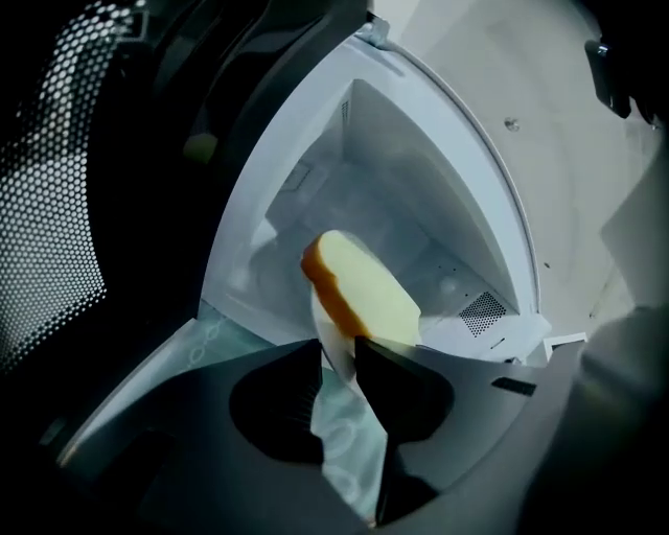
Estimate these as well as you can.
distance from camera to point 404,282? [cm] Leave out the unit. 35.2
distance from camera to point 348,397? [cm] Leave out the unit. 13.7
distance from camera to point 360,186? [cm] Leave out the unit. 30.5
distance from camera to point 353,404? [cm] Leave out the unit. 13.8
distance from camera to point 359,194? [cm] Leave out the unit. 31.3
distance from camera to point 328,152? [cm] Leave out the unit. 21.2
